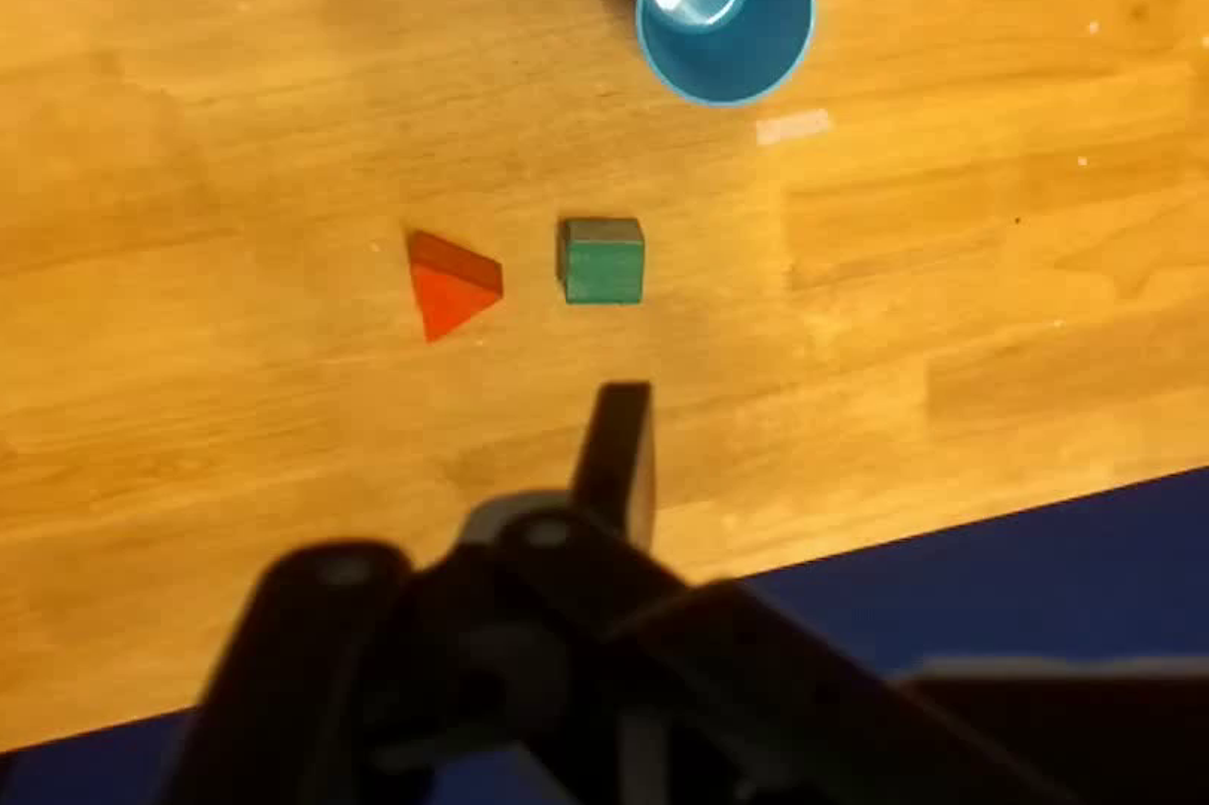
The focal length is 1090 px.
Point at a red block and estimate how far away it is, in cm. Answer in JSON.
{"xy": [454, 277], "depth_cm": 54.6}
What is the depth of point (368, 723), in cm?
9.1
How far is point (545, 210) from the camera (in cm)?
56.0
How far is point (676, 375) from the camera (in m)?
0.620
